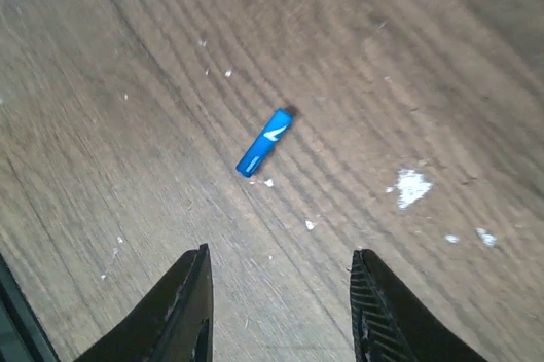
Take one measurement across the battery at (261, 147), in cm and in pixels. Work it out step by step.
Physical size ≈ 4.4 cm
Endpoints: (241, 175), (287, 111)
Apparent size = √((287 − 241)² + (175 − 111)²) = 79 px
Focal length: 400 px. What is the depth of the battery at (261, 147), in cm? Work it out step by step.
Distance from the camera = focal length × physical size ÷ apparent size = 400 × 4.4 ÷ 79 = 22.3 cm
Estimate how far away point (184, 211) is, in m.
0.24
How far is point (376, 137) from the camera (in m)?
0.21
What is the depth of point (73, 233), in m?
0.27
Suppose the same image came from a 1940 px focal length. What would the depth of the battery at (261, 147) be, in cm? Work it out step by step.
Distance from the camera = focal length × physical size ÷ apparent size = 1940 × 4.4 ÷ 79 = 108.1 cm
